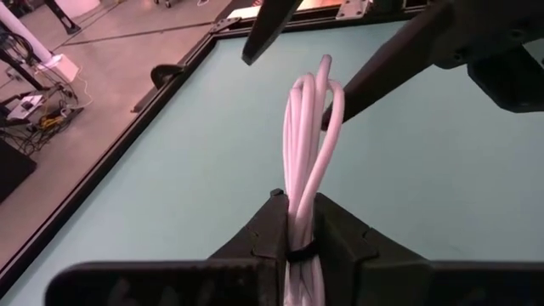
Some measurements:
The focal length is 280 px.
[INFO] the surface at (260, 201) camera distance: 11.8 inches
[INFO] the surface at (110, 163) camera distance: 16.8 inches
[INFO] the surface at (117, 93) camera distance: 105.3 inches
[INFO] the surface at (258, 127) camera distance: 15.0 inches
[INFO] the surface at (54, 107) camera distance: 109.5 inches
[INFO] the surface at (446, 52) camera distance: 3.3 inches
